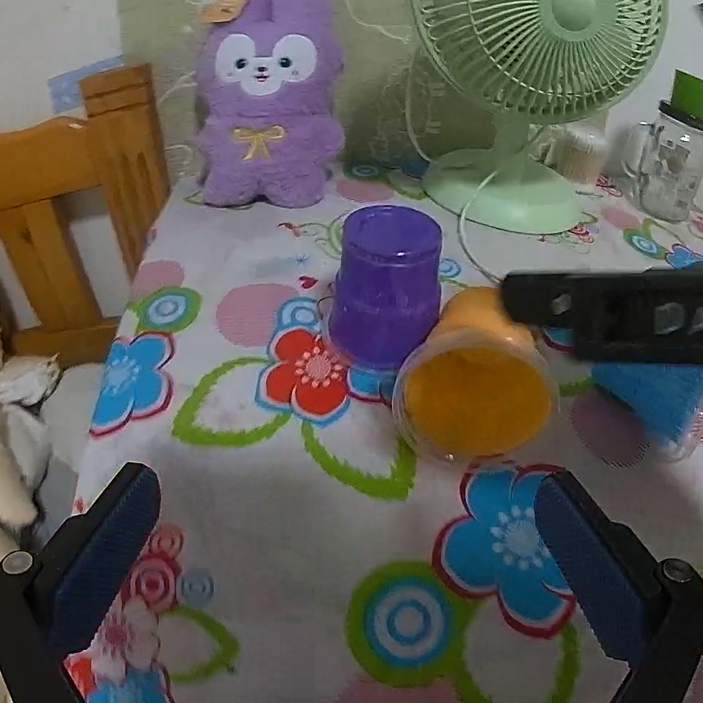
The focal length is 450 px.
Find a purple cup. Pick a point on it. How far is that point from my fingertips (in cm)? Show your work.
Where the fingertips would meet: pixel (342, 455), depth ≈ 13.1 cm
Purple cup: pixel (387, 284), depth ≈ 22.3 cm
Ahead = object depth - fingertip depth = 22.3 - 13.1 = 9.2 cm
Right of the fingertips ≈ 2.2 cm
Down from the fingertips ≈ -6.1 cm
Distance = √(ahead² + right² + down²) = √(9.2² + 2.2² + (-6.1)²) = 11.3 cm
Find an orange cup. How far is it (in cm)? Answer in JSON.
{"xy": [476, 387], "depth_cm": 21.5}
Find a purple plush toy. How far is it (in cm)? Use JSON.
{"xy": [270, 101], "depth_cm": 35.2}
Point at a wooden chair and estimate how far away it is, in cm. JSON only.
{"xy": [45, 207], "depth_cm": 42.7}
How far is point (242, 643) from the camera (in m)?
0.152
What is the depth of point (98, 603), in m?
0.070
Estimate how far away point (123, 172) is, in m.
0.413
